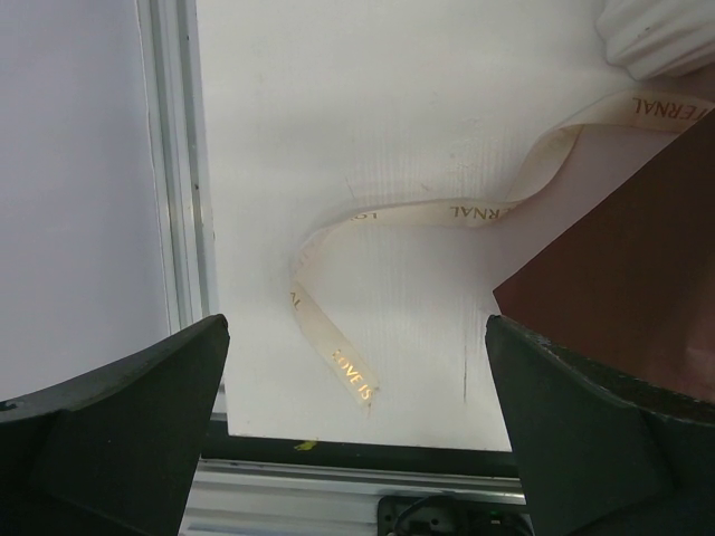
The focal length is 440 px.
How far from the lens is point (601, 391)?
82 millimetres

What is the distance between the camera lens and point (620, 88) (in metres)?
0.299

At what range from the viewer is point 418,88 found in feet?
1.036

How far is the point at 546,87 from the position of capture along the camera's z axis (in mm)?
304

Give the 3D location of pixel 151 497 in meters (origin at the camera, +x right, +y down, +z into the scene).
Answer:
(-0.046, 0.049, 0.096)

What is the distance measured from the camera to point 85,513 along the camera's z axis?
0.075 m

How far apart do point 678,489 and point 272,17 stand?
0.357m

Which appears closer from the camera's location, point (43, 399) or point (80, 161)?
point (43, 399)

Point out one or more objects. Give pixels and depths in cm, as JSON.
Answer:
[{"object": "cream ribbon", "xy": [447, 211], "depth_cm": 32.5}]

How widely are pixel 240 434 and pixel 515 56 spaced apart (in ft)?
1.237

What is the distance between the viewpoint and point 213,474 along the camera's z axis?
0.409 metres

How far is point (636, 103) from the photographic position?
0.968ft

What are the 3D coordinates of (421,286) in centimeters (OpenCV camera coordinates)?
(4.9, 0.9, 34.3)

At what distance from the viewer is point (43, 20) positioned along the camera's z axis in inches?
14.20

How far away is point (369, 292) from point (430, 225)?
0.071 metres

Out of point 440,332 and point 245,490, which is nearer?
point 440,332

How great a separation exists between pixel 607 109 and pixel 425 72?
0.129m

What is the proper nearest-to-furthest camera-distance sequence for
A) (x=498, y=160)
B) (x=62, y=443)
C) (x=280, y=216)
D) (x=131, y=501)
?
(x=62, y=443), (x=131, y=501), (x=498, y=160), (x=280, y=216)
